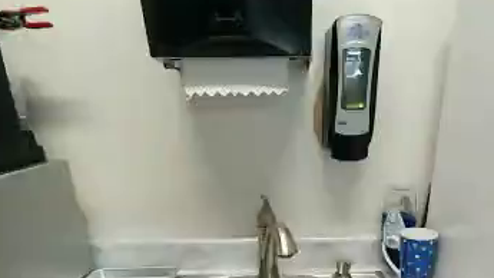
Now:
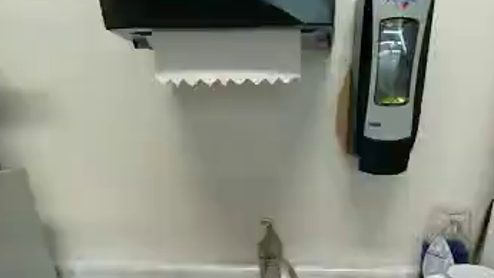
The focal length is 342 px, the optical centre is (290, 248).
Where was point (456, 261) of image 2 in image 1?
[406, 226]
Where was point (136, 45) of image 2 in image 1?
[166, 66]
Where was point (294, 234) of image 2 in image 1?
[282, 209]
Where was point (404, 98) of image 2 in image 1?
[363, 104]
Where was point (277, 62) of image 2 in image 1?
[271, 80]
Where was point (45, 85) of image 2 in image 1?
[81, 94]
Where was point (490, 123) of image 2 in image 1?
[427, 122]
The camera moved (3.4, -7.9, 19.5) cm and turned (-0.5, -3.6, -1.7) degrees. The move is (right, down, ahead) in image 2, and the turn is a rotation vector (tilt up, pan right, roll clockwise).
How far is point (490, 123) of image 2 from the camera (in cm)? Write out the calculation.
In image 1: (427, 122)
Lens distortion: small
Corrected for the turn = (427, 122) rotated by (0.5, 3.6, 1.7) degrees = (457, 120)
Disparity in x = 457 − 490 = -33 px
Pixels from centre = 457 − 290 = 167 px
Depth = (focal length × move right − pixels from centre × move ahead) ÷ disparity = (342 × 3.4 − 167 × 19.5) ÷ (-33) = (1162.8 − 3256.5) ÷ (-33) = -2093.7 ÷ (-33) = 63.4 cm
